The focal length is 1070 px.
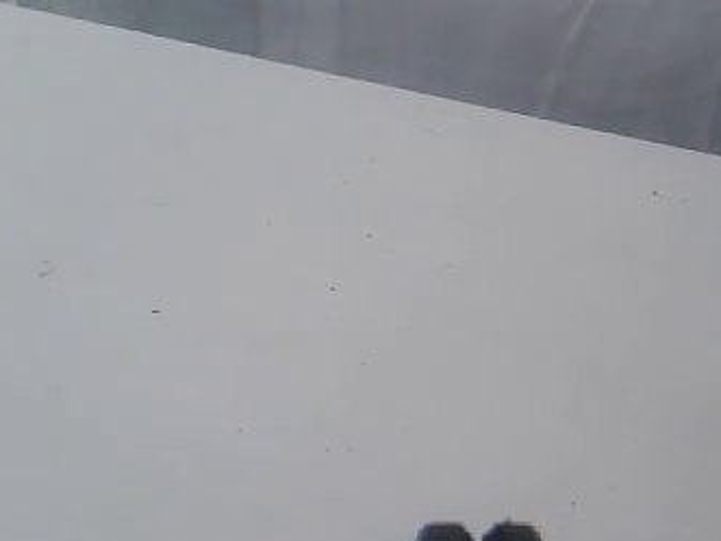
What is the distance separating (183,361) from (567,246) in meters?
0.221

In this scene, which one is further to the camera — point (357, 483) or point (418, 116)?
point (418, 116)

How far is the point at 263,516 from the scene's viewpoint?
371 millimetres

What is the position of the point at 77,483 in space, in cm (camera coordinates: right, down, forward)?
(-9.7, 7.4, 37.9)

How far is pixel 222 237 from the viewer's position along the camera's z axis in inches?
20.88

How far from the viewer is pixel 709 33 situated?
2.486 feet

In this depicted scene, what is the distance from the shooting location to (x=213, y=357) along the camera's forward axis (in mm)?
448

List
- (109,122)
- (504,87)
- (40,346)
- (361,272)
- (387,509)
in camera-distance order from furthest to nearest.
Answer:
(504,87), (109,122), (361,272), (40,346), (387,509)

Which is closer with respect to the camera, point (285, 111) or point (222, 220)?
point (222, 220)

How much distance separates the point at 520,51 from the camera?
2.634 feet

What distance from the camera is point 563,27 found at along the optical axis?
78.6 centimetres

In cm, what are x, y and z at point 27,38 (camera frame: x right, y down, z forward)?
(-21.3, -14.9, 72.5)

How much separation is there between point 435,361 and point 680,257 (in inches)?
7.06

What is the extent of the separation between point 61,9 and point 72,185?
14.96 inches

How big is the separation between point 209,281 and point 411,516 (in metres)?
0.168

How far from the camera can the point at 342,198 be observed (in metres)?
0.579

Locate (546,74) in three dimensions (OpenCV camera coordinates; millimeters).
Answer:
(140, -148, 806)

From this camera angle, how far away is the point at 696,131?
2.598ft

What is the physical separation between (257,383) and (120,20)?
0.530 m

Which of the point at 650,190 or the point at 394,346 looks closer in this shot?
the point at 394,346

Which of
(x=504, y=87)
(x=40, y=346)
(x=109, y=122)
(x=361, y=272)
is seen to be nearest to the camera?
(x=40, y=346)

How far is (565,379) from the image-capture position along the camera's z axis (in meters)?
0.456

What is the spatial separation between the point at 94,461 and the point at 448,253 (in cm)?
21.9
